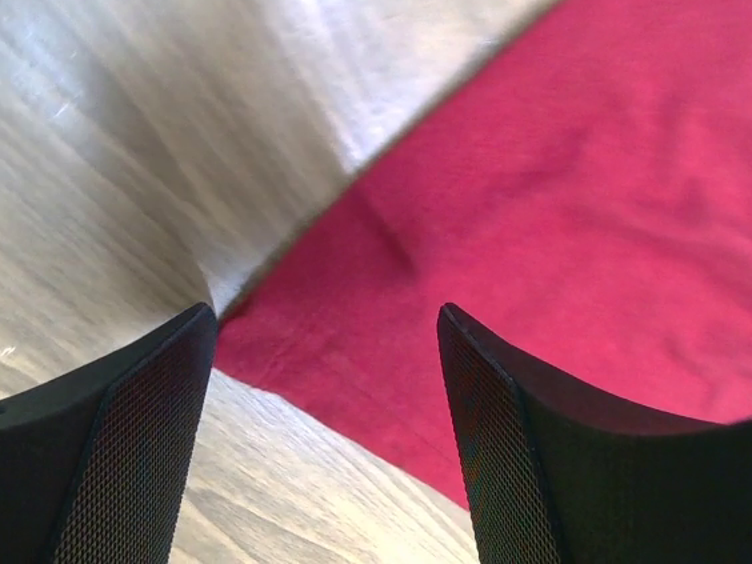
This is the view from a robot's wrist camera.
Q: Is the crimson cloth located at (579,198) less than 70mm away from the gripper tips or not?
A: no
